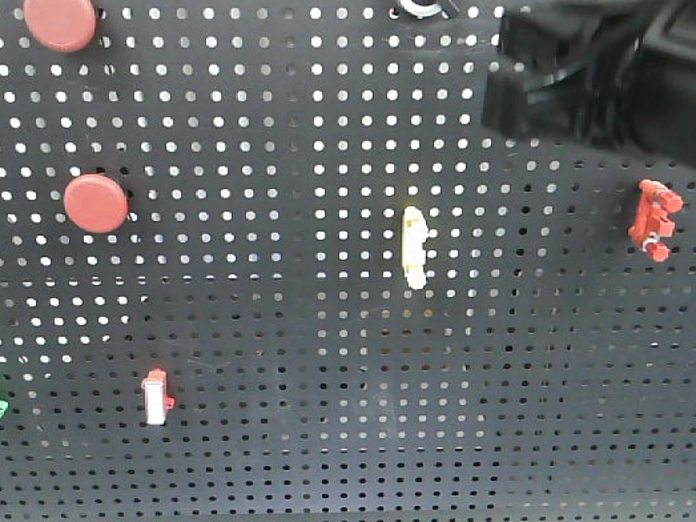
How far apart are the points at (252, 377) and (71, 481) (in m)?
0.185
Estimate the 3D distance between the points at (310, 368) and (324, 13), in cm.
24.9
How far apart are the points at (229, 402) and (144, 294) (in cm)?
10.9
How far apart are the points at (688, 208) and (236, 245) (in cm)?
31.7
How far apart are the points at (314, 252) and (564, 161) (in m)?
0.181
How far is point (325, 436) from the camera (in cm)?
53.0
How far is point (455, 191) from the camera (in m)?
0.442
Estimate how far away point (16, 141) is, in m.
0.419
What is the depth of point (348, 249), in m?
0.461
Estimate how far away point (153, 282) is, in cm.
46.3
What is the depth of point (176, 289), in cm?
46.7
